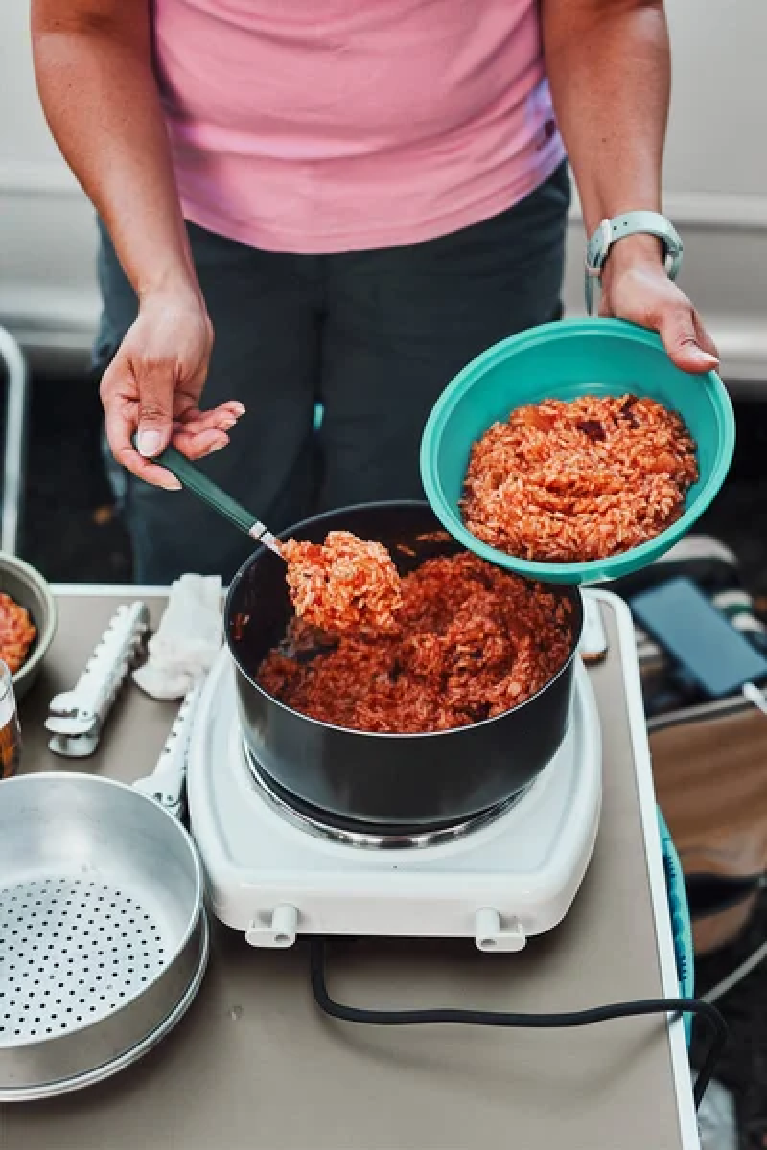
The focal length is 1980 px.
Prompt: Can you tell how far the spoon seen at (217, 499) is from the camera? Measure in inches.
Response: 45.9

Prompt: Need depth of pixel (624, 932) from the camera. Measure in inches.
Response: 45.9

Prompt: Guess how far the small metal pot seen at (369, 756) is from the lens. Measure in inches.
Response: 42.5

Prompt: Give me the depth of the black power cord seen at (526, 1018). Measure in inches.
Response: 43.4

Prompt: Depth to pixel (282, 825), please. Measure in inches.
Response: 45.5

